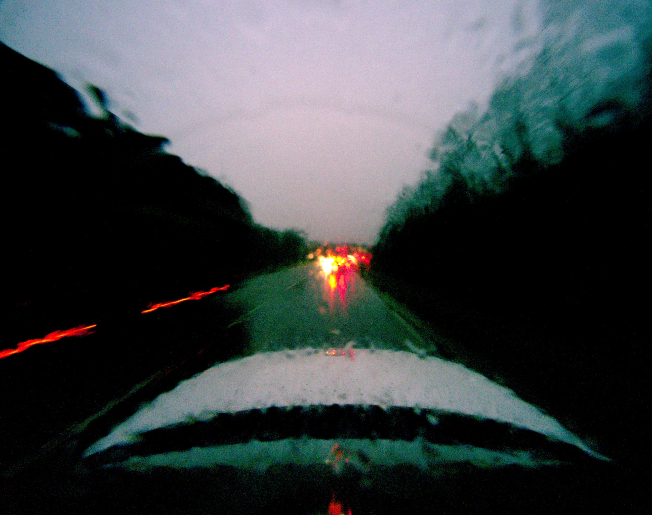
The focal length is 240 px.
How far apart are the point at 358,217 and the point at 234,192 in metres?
27.5

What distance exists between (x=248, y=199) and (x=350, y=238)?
2631 centimetres

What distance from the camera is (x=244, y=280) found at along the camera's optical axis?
27.8 ft

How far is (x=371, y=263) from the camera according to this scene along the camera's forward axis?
34.0 m

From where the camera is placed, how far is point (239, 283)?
8.07 metres

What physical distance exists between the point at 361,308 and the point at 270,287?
75.8 feet

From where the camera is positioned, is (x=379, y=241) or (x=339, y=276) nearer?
(x=339, y=276)

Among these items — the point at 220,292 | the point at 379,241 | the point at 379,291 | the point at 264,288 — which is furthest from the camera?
the point at 379,241

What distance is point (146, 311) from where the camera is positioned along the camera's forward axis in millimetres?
4138

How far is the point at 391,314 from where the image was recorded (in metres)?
6.67

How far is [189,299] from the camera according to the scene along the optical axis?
17.8ft

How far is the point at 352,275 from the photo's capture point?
1350 inches

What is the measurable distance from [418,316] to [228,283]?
5565 mm

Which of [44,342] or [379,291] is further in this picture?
[379,291]

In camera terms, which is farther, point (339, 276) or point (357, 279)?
point (357, 279)

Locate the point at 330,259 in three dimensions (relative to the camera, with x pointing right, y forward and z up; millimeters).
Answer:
(-91, 71524, -1051)

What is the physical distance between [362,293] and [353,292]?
1300 millimetres

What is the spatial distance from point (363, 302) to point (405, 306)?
1048 inches

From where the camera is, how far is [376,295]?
31.4ft

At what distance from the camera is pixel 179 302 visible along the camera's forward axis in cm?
502

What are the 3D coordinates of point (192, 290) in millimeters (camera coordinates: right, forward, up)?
(-3121, 5514, -768)

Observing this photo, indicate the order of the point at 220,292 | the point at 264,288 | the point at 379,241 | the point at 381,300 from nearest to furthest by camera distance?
the point at 220,292 → the point at 381,300 → the point at 264,288 → the point at 379,241

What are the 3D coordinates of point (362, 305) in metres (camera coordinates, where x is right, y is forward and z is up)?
(4.44, 33.71, -6.82)
